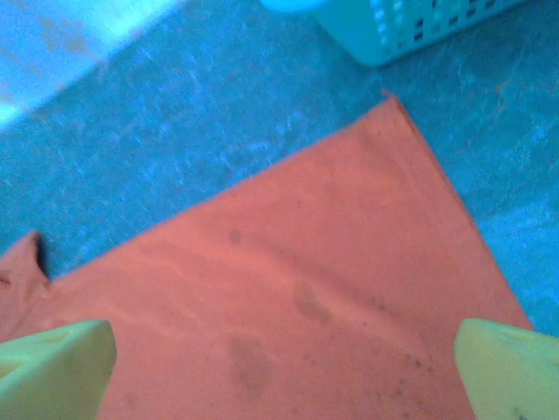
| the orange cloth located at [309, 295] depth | 8.9 in |
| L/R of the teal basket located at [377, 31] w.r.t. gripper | right |
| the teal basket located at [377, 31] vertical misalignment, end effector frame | up 3.1 in |
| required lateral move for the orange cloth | right |
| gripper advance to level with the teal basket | 6.3 in |
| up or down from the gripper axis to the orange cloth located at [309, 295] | down |
